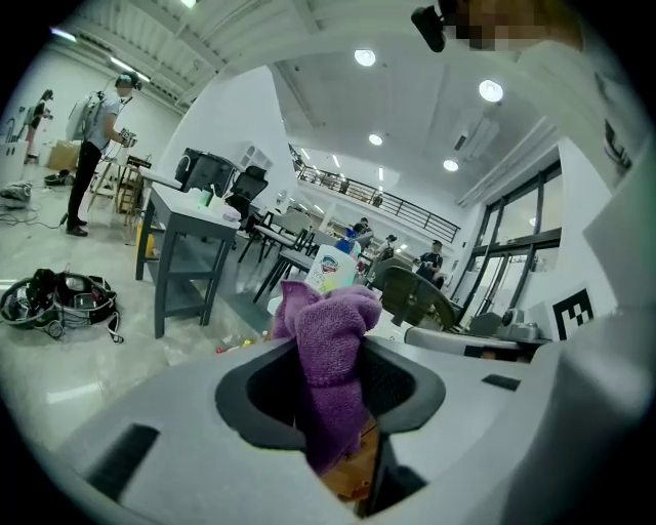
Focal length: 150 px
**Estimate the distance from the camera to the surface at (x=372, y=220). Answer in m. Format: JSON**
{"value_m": 5.35}

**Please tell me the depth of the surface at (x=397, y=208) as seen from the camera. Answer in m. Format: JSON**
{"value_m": 5.14}

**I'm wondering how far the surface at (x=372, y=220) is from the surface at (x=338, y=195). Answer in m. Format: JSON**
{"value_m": 1.61}

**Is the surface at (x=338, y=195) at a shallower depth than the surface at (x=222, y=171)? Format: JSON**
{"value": false}

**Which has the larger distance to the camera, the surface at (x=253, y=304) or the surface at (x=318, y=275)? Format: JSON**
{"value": "surface at (x=253, y=304)"}

